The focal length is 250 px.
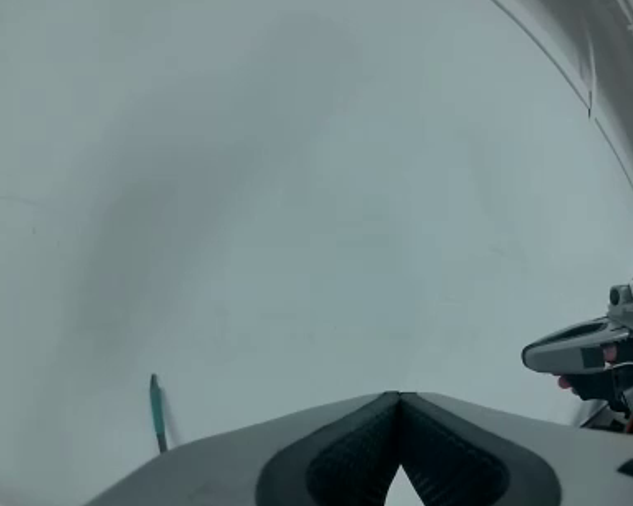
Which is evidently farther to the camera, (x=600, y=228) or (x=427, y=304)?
(x=600, y=228)

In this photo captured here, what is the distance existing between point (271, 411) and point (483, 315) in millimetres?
606

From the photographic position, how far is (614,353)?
10.3 centimetres

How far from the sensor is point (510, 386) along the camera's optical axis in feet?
2.085

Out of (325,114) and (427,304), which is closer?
(325,114)

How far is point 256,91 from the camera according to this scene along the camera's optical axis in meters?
0.446

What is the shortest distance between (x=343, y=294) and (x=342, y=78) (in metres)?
0.454

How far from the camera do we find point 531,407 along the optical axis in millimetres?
686

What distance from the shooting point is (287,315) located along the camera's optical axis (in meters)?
0.480

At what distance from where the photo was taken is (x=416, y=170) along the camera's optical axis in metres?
0.521

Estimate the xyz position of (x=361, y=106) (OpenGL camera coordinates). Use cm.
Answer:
(8.1, 31.4, -48.9)

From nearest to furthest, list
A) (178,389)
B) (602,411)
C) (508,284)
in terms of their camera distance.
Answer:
(178,389) → (508,284) → (602,411)

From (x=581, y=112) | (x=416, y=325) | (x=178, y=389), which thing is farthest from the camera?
(x=581, y=112)

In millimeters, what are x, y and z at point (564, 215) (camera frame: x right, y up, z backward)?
(944, 176, -656)

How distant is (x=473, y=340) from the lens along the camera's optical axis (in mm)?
580

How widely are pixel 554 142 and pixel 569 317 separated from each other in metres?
0.785

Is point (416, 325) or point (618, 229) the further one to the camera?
point (618, 229)

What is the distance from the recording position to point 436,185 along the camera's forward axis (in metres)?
0.534

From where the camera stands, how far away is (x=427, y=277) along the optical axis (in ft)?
1.767

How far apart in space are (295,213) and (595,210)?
4.636 ft

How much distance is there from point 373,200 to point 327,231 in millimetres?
118

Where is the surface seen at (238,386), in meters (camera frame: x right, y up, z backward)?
(-0.165, -0.255, -0.464)

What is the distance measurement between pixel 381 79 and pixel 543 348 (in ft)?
1.958
